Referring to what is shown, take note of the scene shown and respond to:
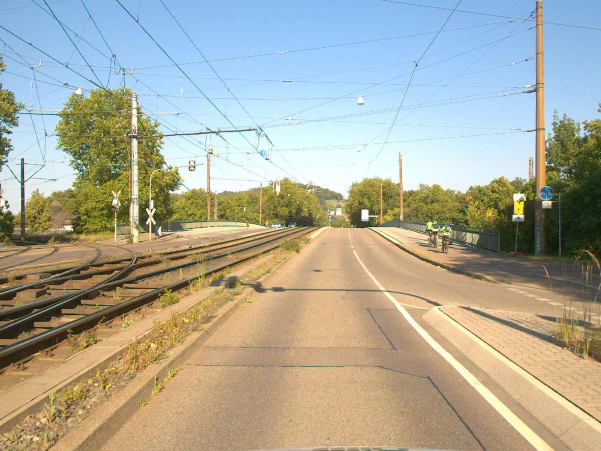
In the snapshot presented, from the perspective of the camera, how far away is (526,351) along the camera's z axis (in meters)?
6.97

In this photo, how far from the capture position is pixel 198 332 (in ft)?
26.8

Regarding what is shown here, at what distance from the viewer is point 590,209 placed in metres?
24.8

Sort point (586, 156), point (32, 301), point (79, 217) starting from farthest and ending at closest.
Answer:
point (79, 217)
point (586, 156)
point (32, 301)

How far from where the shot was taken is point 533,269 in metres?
21.4

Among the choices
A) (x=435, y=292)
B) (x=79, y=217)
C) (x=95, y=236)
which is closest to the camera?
(x=435, y=292)

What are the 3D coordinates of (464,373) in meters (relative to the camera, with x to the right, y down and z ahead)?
(1.78, 1.53, 6.52)

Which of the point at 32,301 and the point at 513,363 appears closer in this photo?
the point at 513,363

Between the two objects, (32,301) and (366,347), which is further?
(32,301)

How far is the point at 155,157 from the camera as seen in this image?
63.6 metres

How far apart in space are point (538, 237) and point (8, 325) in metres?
24.8

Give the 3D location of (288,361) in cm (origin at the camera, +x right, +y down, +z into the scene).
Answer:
(-14, 151, 706)

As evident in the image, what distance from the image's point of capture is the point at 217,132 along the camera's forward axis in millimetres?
40884

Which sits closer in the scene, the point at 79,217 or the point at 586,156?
the point at 586,156

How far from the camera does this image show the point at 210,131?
122 feet

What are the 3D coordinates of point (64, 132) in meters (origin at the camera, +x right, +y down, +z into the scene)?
(-23.52, -8.88, 61.67)

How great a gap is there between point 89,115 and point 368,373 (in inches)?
2345

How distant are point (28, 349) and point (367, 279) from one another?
12624mm

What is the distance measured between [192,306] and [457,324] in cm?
424

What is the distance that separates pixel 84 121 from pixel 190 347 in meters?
57.8

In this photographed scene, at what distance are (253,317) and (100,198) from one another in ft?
172

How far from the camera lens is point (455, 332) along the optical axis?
28.4ft

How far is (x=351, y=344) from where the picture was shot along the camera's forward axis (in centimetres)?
806
